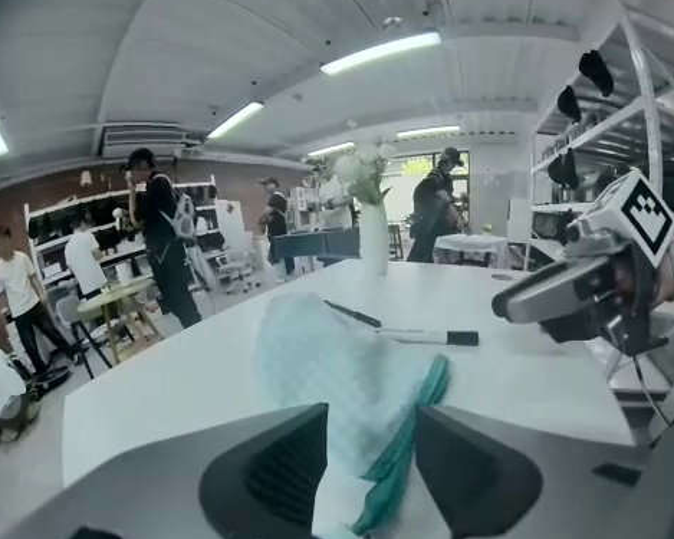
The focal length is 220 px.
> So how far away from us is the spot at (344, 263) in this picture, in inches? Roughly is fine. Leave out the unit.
29
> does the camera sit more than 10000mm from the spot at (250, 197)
no
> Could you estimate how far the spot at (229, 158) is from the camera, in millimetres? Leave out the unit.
4242
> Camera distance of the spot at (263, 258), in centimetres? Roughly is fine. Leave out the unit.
437
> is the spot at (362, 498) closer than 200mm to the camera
yes
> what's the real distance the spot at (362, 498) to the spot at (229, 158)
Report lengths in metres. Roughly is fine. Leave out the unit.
5.33
